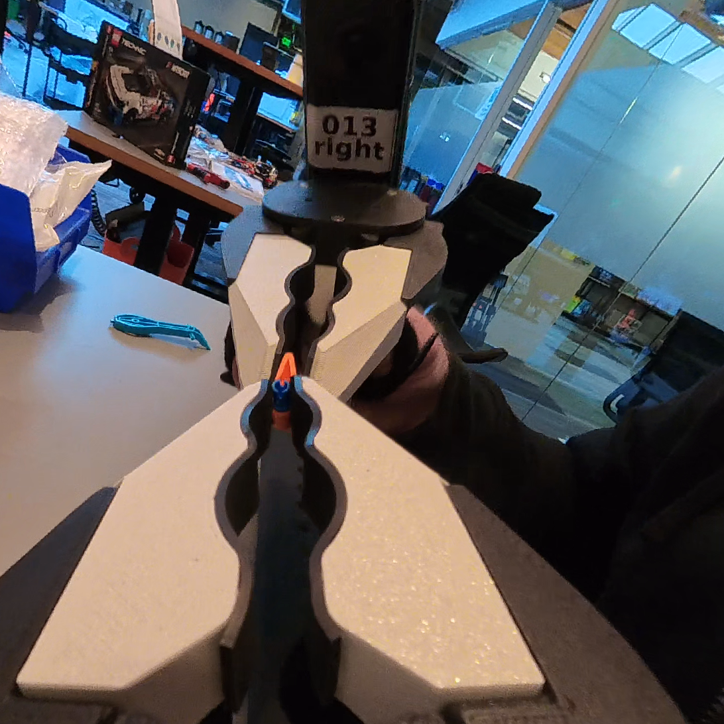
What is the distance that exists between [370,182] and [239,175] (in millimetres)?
1849

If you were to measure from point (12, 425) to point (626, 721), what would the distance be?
0.348 meters

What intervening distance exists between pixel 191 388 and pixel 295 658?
0.894 ft

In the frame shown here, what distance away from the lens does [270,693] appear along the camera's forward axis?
0.711ft

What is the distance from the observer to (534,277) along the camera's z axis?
13.604 ft

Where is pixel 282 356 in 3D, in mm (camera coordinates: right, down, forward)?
(-25, 0, 152)

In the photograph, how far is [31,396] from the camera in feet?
1.099

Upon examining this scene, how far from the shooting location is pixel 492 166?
5.075m

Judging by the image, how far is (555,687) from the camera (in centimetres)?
6.2

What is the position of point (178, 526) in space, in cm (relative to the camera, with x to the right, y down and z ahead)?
(-3.0, 2.7, 7.9)

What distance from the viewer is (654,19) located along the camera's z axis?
3909 mm

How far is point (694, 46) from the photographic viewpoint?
3721 millimetres

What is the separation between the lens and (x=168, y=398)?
417 mm

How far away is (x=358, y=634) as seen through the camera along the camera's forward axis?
0.065 metres

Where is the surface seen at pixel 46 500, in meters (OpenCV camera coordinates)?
(-0.178, 0.078, 0.266)
